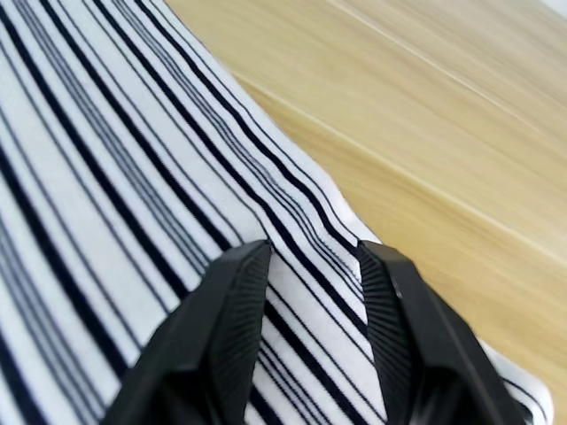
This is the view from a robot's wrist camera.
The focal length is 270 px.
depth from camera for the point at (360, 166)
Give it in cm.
Roughly 14.2 centimeters.

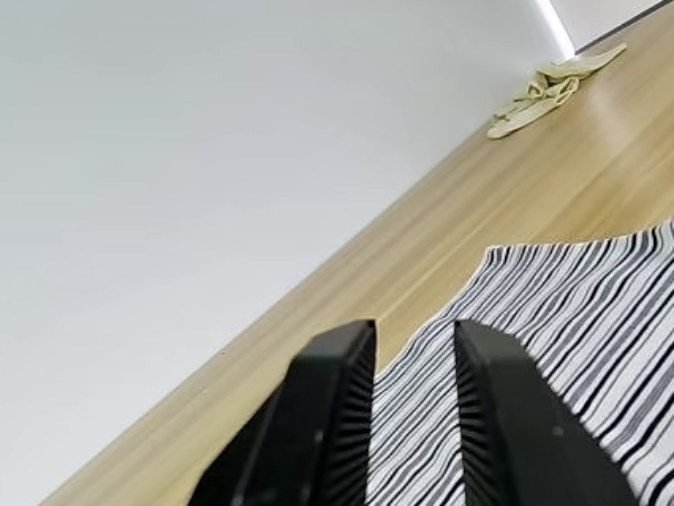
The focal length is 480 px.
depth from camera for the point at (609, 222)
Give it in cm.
Roughly 34.6 centimeters.

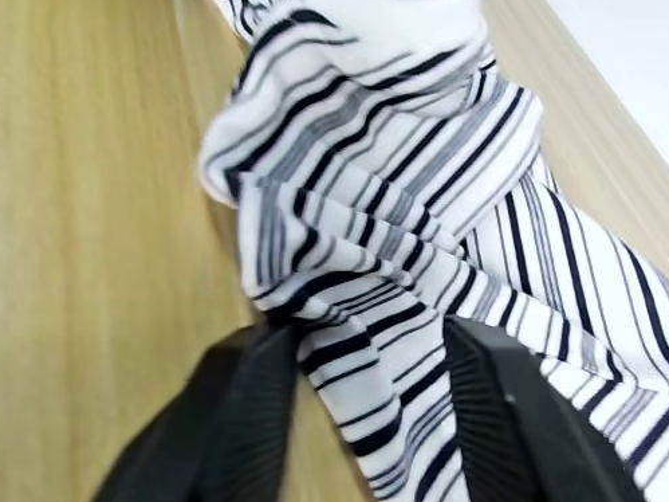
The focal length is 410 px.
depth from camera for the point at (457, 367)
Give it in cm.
Roughly 8.5 centimeters.

